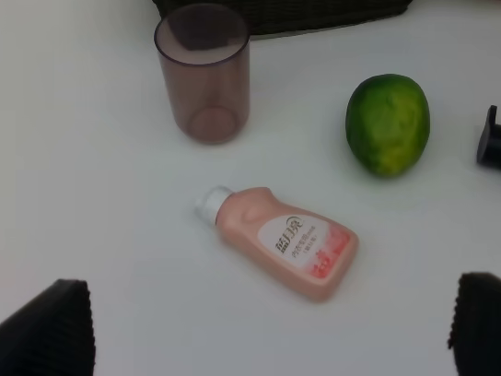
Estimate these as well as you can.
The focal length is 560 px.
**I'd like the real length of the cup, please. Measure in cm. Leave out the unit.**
10.9

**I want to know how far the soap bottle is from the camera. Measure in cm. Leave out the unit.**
37.6

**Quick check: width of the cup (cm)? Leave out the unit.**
6.3

